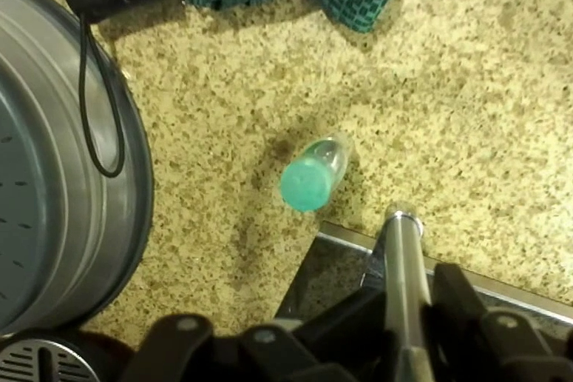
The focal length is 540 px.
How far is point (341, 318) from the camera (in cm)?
14.6
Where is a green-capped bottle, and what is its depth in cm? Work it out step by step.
Pixel: (306, 183)
Opposite edges: (293, 160), (337, 187)
Apparent span = sqrt((337 - 293)^2 + (187 - 160)^2) = 52 px
True span: about 2.4 cm
Distance = focal length * true span / apparent span = 540 * 2.4 / 52 = 24.9 cm
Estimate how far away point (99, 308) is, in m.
0.405
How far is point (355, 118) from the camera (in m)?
0.343
